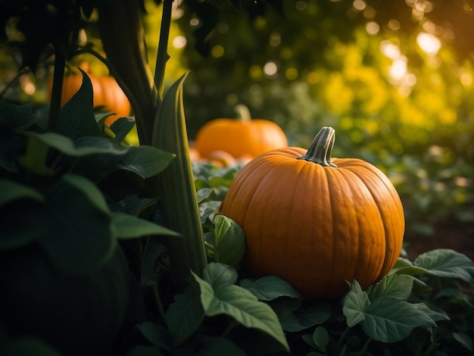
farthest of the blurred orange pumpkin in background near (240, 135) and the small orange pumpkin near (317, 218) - the blurred orange pumpkin in background
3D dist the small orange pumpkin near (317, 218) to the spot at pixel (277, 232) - 58 millimetres
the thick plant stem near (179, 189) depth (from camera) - 876 millimetres
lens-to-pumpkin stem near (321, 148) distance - 1008 millimetres
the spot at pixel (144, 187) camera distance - 897 millimetres
